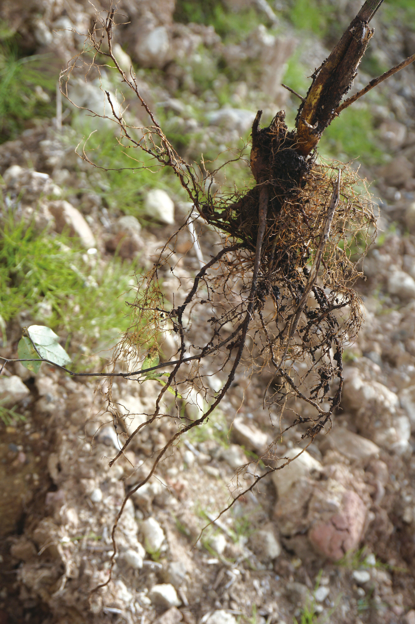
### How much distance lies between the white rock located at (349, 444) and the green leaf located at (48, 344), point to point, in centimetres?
About 47.4 cm.

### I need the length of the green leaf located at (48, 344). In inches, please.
Roughly 1.7 in.

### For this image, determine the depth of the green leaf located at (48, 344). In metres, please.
The camera is 0.416 m from the green leaf located at (48, 344).

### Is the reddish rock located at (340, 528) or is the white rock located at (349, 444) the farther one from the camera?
It's the white rock.

